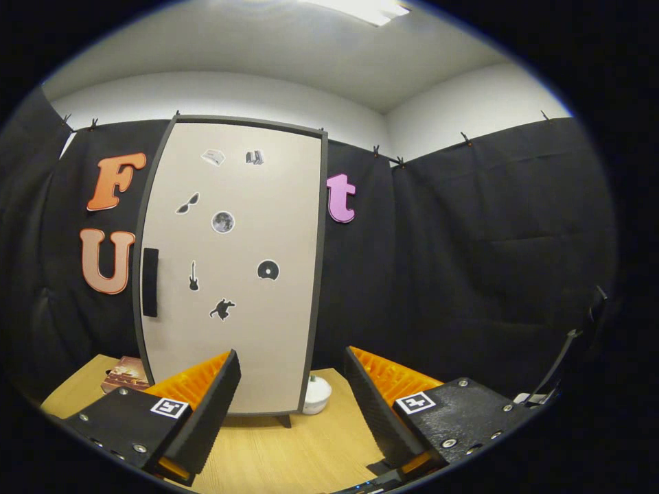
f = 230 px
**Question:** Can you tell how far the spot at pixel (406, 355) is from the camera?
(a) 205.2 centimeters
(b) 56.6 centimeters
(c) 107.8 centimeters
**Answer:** c

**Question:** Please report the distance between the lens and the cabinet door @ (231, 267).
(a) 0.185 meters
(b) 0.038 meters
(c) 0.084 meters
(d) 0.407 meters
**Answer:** d

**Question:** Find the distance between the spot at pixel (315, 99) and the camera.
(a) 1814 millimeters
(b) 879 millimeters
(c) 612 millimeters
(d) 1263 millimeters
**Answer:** a

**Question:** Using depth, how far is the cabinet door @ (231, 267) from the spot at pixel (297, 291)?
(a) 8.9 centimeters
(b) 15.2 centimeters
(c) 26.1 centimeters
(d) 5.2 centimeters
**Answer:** b

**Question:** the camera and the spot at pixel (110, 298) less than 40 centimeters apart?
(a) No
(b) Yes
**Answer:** a

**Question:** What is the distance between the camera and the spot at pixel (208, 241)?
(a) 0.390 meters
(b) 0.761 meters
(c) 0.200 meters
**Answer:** a

